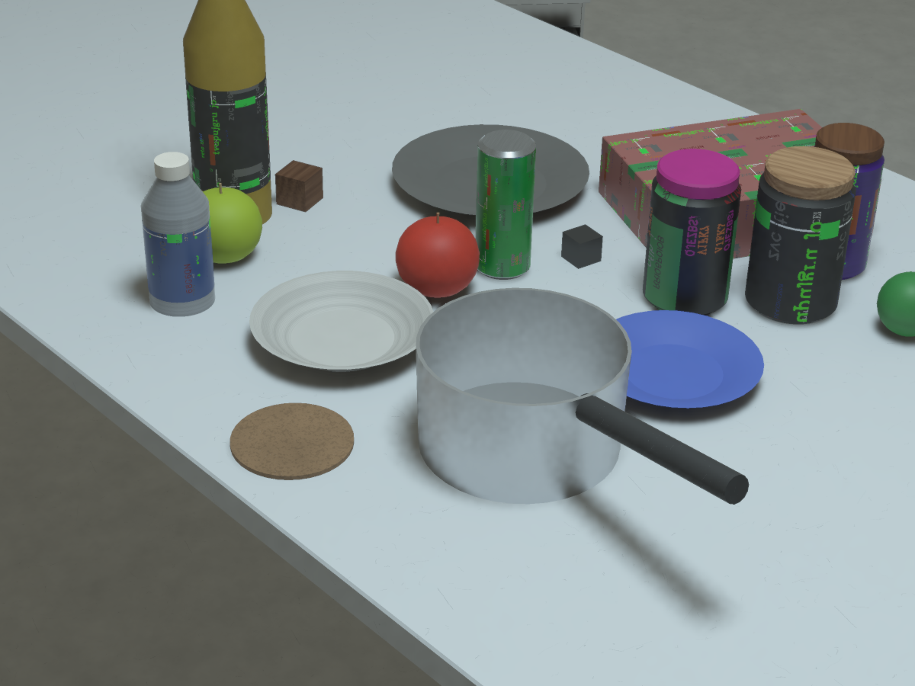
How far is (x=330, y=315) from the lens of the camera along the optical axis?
1574mm

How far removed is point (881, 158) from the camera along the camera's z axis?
159.9 cm

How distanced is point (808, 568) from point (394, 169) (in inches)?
26.59

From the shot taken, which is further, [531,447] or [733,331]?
[733,331]

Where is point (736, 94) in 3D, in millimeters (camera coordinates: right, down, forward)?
(619, -551, 3867)

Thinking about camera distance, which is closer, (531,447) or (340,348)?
(531,447)

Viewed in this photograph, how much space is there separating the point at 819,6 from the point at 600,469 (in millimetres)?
3168

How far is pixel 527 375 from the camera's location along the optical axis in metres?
1.487

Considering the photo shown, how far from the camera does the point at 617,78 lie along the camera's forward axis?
2024 millimetres

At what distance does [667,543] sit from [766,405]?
0.210m

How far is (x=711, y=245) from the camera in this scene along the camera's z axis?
154.4 centimetres

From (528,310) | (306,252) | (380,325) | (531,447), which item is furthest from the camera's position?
(306,252)

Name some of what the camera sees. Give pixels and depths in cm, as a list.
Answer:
- jar [801,235]: 152.7 cm
- plate [688,359]: 152.5 cm

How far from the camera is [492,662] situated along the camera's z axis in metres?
1.210

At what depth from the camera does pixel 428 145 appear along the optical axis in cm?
183.7

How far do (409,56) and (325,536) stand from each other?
890 millimetres

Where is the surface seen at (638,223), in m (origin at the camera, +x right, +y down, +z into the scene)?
(0.176, -0.116, 1.701)

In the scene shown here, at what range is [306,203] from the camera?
1.740m
